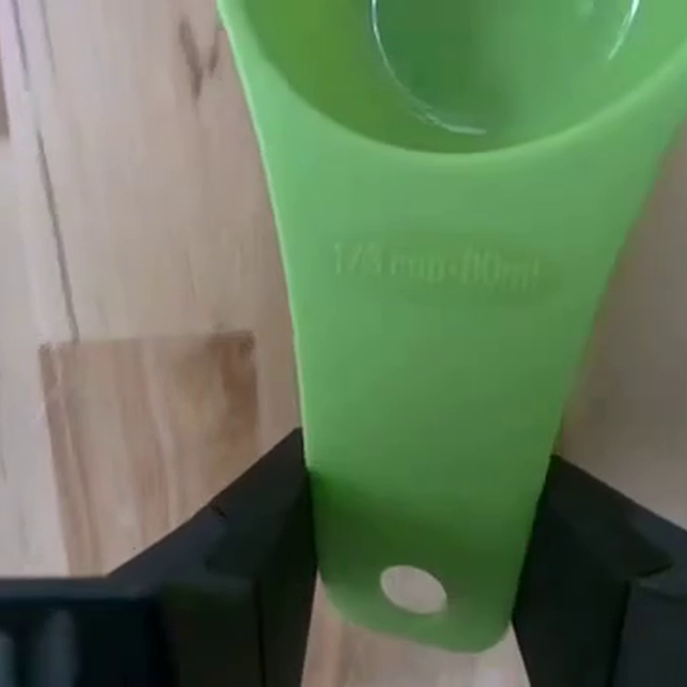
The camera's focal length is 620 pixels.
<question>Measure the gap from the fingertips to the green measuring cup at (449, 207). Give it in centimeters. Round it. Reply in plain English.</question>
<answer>Straight-line range from the fingertips to the green measuring cup at (449, 207): 6 cm.</answer>
